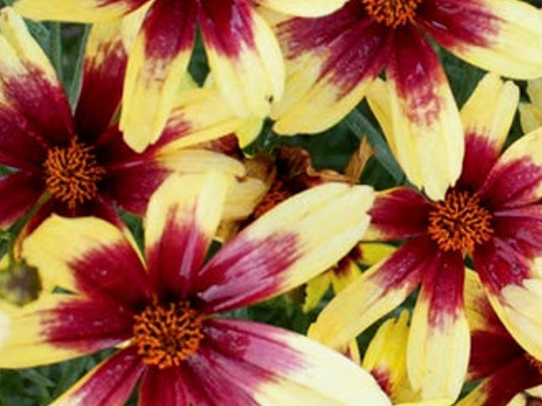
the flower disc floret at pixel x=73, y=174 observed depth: 21.9 cm
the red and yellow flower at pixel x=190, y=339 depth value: 21.4 cm
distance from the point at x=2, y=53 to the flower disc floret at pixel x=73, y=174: 1.6 cm
